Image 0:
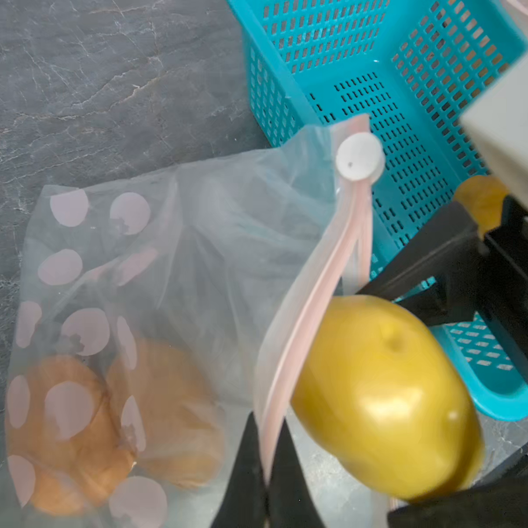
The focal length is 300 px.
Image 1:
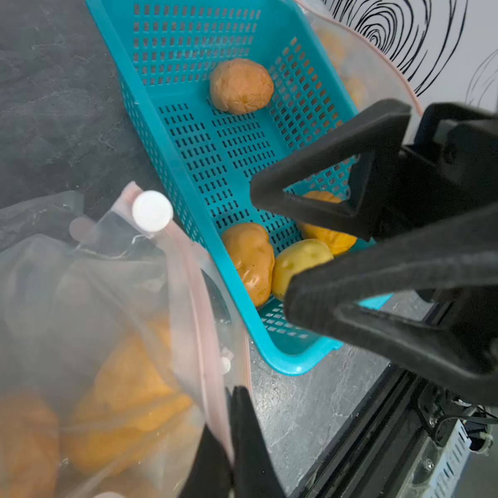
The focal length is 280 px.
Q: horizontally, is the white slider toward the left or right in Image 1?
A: left
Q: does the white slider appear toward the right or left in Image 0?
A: right
